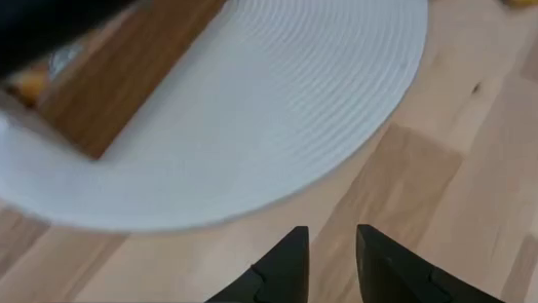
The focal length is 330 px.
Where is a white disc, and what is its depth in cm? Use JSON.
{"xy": [280, 109], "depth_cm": 22.1}
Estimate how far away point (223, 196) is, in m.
0.198
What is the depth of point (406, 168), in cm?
20.4
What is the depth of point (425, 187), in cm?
19.9
